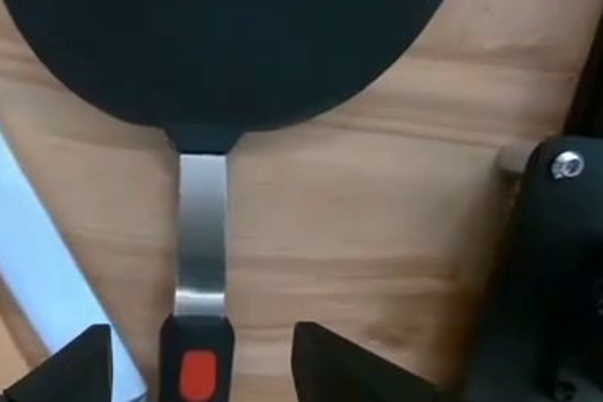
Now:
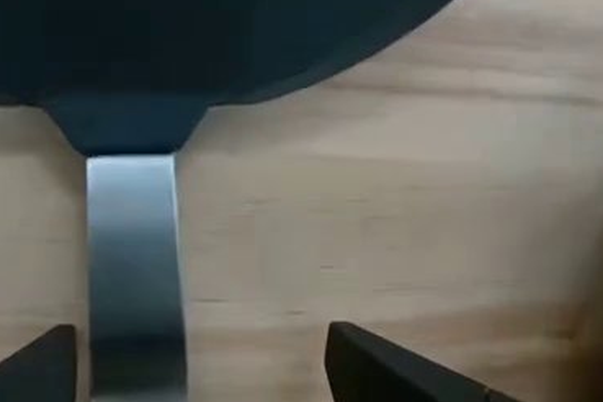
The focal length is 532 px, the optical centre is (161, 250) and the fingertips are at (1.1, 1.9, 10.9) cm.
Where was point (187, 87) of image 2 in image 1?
[231, 121]
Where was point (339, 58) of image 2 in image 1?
[313, 109]
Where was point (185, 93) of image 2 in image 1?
[230, 125]
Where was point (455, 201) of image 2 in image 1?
[379, 192]
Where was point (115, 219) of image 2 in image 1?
[193, 190]
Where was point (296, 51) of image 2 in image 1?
[291, 104]
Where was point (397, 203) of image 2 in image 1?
[346, 190]
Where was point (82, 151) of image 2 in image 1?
[178, 150]
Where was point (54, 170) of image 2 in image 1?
[163, 159]
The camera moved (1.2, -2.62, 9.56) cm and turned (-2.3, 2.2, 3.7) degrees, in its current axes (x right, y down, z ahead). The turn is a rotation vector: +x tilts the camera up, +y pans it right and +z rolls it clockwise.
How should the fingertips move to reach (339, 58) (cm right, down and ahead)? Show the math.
Same point in image 1: (313, 109)
Lens distortion: small
With the camera's turn undone = (313, 109) rotated by (2.3, -2.2, -3.7) degrees = (283, 78)
Disparity in x = 283 - 339 = -56 px
Pixels from centre = 283 - 161 = 122 px
Depth = (focal length × move right - pixels from centre × move ahead) / disparity = (532 × 1.2 - 122 × 9.56) / (-56) = (638.4 - 1166.32) / (-56) = -527.92 / (-56) = 9.4 cm
Right of the camera = (x - centre x) × depth / focal length = (339 - 161) × 9.4 / 532 = 3.1 cm
Down from the camera = (y - centre y) × depth / focal length = (58 - 250) × 9.4 / 532 = -3.4 cm
Offset = (right, down, depth) - fingertips = (3.1, -3.4, 9.4) - (1.1, 1.9, 10.9) = (2.0, -5.3, -1.5) cm
Between the fingers? no
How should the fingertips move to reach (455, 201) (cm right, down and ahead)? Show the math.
Same point in image 1: (379, 192)
Lens distortion: small
With the camera's turn undone = (379, 192) rotated by (2.3, -2.2, -3.7) degrees = (352, 158)
Disparity in x = 352 - 455 = -103 px
Pixels from centre = 352 - 161 = 191 px
Depth = (focal length × move right - pixels from centre × move ahead) / disparity = (532 × 1.2 - 191 × 9.56) / (-103) = (638.4 - 1825.96) / (-103) = -1187.56 / (-103) = 11.5 cm
Right of the camera = (x - centre x) × depth / focal length = (455 - 161) × 11.5 / 532 = 6.4 cm
Down from the camera = (y - centre y) × depth / focal length = (201 - 250) × 11.5 / 532 = -1.1 cm
Offset = (right, down, depth) - fingertips = (6.4, -1.1, 11.5) - (1.1, 1.9, 10.9) = (5.3, -3.0, 0.6) cm
Between the fingers? no
